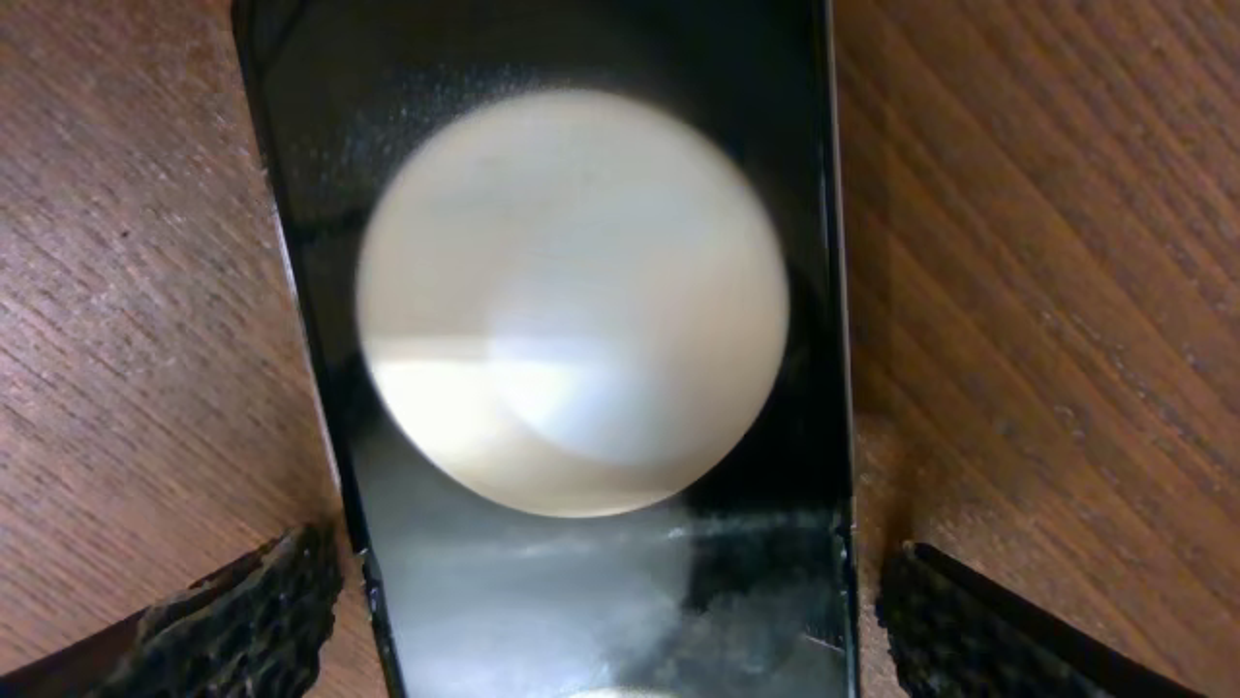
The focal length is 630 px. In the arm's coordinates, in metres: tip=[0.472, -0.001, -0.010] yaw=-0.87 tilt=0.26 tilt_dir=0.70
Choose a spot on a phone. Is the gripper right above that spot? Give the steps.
Phone: pixel (682, 600)
Spot straight below the gripper: (615, 565)
Offset right in the image ≈ 0.010 m
Offset up in the image ≈ -0.006 m
Image right, in the arm's axes = (cos(yaw), sin(yaw)) = (cos(-0.87), sin(-0.87)) = (0.645, -0.764)
Image up, in the arm's axes = (-sin(yaw), cos(yaw)) = (0.764, 0.645)
Move = offset right × image right + offset up × image up = 0.010 × (0.645, -0.764) + (-0.006) × (0.764, 0.645) = (0.002, -0.012) m
Goal = tip + move = (0.472, -0.001) + (0.002, -0.012) = (0.474, -0.013) m
Length of the move = √(0.002² + (-0.012)²) = 0.012 m
Lined up (within 0.02 m)? 0.012 < 0.02, so yes
